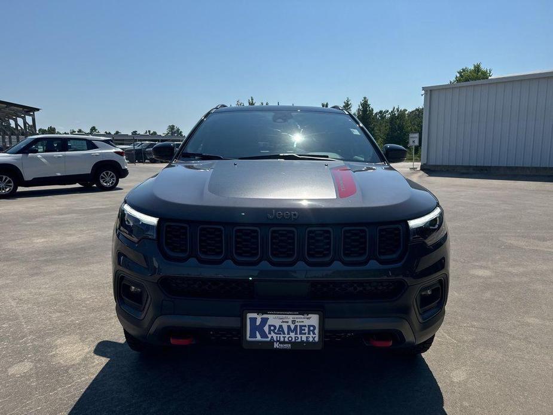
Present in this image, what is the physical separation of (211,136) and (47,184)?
416 inches

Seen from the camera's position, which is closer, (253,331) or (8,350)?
(253,331)

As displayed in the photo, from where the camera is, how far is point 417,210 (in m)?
2.09

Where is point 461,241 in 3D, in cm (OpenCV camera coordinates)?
(261, 48, 596)

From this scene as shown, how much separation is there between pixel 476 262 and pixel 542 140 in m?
16.0

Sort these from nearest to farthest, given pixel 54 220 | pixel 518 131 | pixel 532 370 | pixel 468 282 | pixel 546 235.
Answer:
pixel 532 370
pixel 468 282
pixel 546 235
pixel 54 220
pixel 518 131

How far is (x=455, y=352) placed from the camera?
2752 mm

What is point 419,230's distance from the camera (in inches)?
80.5

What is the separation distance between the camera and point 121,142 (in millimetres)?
77250

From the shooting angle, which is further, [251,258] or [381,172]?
[381,172]

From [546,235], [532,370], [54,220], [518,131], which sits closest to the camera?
[532,370]

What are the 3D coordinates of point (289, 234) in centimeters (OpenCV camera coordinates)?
(6, 12, 194)

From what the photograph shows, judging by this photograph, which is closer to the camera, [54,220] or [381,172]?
[381,172]

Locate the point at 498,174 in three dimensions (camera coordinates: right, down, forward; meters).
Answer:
(9.82, -1.47, 18.75)

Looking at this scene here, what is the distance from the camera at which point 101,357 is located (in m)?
2.65

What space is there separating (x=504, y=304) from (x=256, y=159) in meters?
2.48

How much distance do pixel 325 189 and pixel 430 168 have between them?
67.0 ft

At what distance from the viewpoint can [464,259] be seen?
5082mm

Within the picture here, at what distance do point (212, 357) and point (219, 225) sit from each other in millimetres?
1127

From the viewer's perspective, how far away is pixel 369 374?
247 centimetres

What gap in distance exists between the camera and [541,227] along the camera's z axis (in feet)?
23.2

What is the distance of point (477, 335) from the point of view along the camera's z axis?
300 centimetres

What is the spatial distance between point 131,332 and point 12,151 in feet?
38.1
